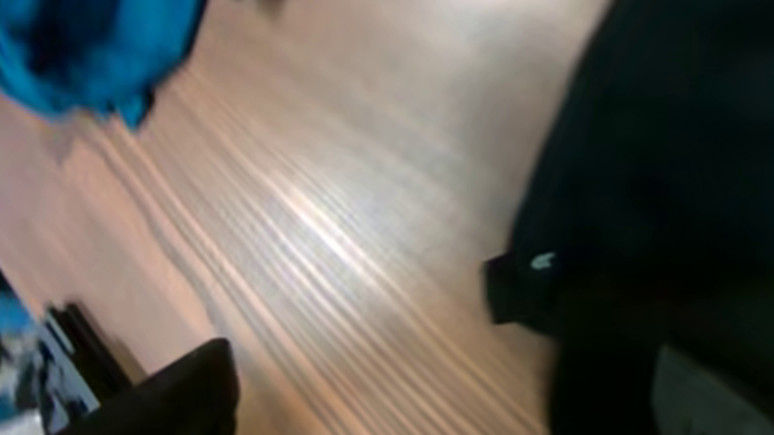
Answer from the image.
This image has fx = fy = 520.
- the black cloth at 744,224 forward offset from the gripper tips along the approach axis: 78 millimeters.
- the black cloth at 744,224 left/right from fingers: Right: 95 millimeters.
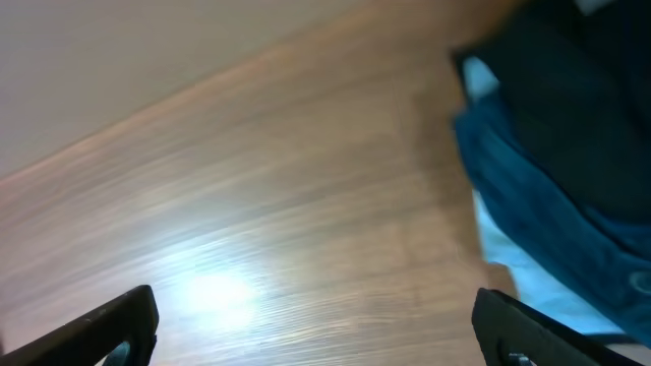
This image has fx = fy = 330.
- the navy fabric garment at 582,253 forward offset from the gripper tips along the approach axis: 112 millimeters.
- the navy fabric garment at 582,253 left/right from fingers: Right: 176 millimeters.
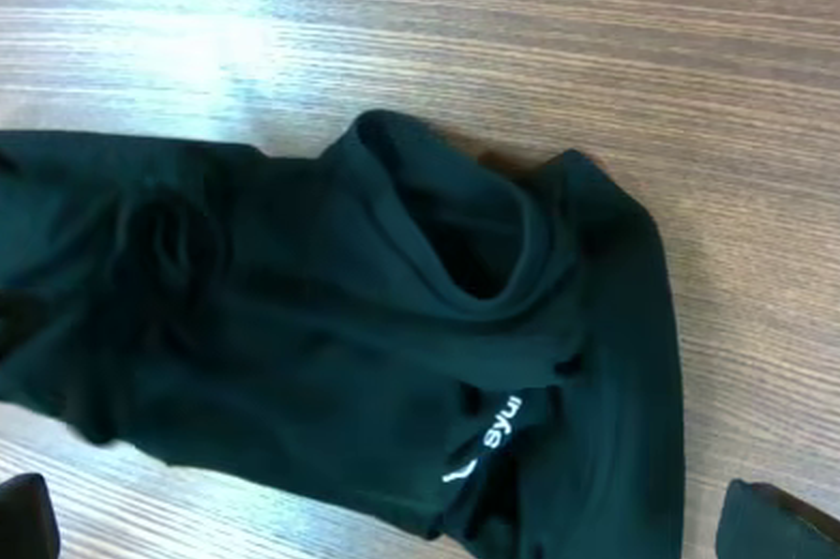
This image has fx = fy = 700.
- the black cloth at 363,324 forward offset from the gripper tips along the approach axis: 214 millimeters.
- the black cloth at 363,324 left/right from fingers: Left: 20 millimeters.
